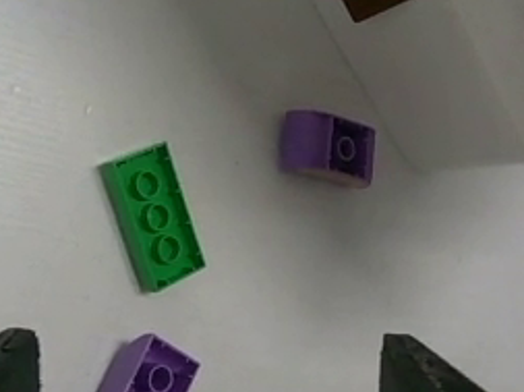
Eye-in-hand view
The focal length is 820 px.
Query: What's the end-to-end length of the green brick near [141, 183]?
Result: around 6.4 centimetres
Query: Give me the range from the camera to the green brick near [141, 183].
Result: around 37.9 centimetres
